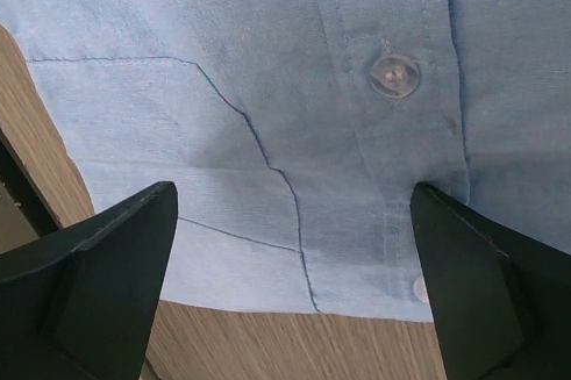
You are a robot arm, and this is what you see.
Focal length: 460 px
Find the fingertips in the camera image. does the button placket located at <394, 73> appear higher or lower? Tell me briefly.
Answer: The button placket located at <394, 73> is higher in the camera image.
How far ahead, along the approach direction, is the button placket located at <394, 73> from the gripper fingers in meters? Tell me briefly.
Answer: Estimated 0.015 m.
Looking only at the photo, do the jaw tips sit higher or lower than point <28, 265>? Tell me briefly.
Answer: The jaw tips are higher in the photo.
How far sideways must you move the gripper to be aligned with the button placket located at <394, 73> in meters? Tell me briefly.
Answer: Approximately 0.029 m right.
